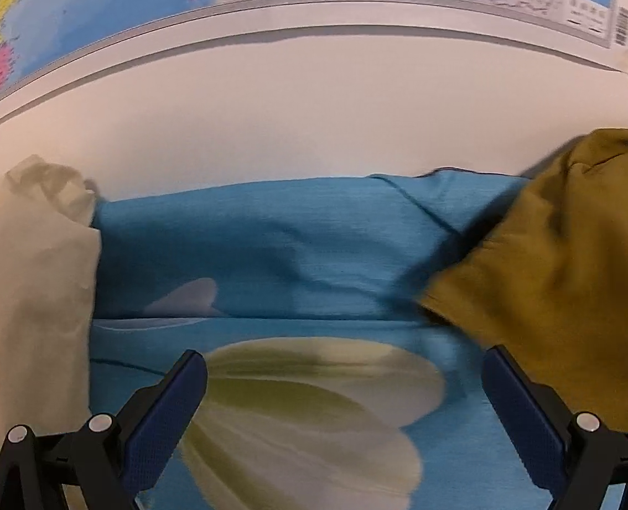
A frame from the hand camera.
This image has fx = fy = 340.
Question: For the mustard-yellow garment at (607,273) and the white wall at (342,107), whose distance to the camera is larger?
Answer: the white wall

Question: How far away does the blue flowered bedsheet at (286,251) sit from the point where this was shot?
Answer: 0.201 m

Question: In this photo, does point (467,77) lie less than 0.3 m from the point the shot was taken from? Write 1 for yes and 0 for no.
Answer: 1

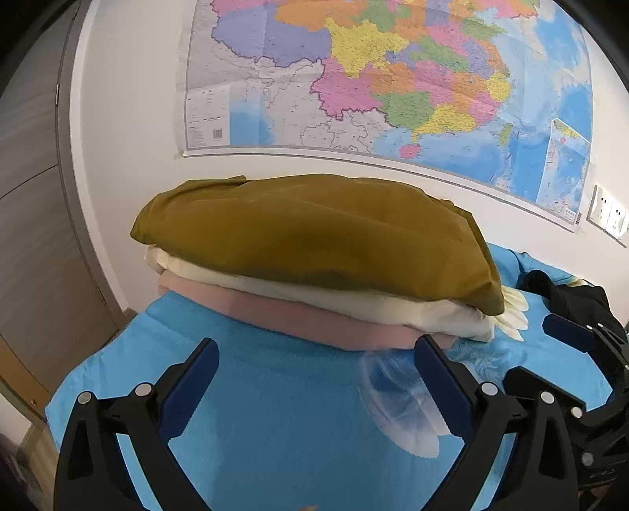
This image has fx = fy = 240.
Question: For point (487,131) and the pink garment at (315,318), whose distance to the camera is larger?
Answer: point (487,131)

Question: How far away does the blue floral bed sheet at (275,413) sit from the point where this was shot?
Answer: 0.176 m

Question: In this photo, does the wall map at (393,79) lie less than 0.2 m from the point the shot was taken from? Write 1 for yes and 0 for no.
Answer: 0

